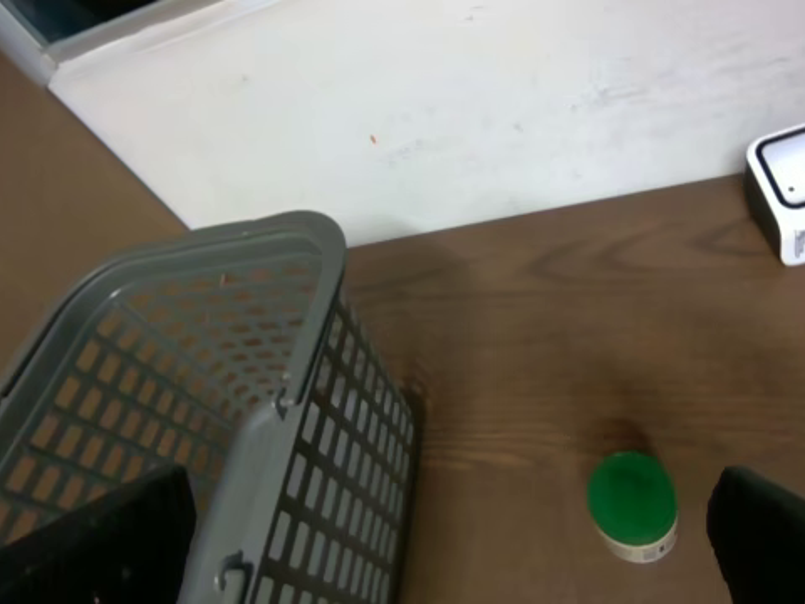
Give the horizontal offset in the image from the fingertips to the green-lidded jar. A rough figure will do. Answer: right by 6 inches
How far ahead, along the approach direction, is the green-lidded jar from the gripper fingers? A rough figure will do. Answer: 9 inches
